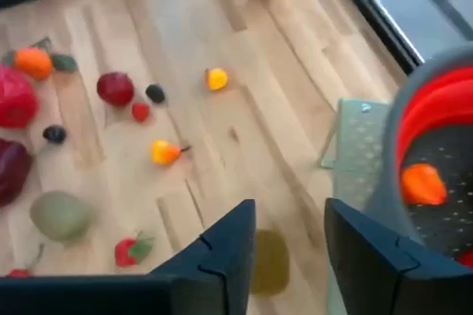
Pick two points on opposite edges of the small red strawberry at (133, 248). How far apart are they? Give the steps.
True span: about 3.2 cm
Edge pixels: (131, 237), (136, 264)
Apparent span = sqrt((136 - 131)^2 + (264 - 237)^2) = 27 px
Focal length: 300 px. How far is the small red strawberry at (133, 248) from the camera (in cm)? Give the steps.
Depth = focal length * true span / apparent span = 300 * 3.2 / 27 = 35.6 cm
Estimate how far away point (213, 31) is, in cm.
47.5
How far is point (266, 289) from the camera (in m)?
0.312
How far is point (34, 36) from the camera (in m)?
0.469
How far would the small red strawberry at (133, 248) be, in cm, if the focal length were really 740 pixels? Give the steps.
Depth = focal length * true span / apparent span = 740 * 3.2 / 27 = 87.7 cm
